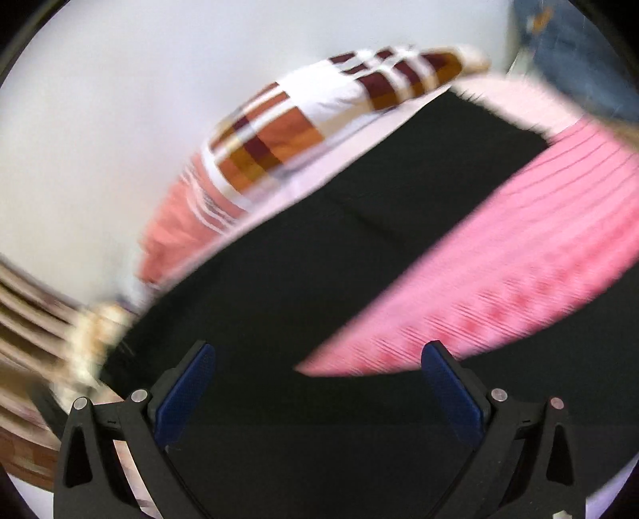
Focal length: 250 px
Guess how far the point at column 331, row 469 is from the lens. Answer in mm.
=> Approximately 168mm
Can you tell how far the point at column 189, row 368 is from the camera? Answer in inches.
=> Approximately 3.3in
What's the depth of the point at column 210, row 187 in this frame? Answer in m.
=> Approximately 0.396m
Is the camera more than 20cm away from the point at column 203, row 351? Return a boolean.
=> False
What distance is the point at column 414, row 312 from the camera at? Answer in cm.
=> Approximately 20.6cm
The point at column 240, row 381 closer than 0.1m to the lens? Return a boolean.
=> False
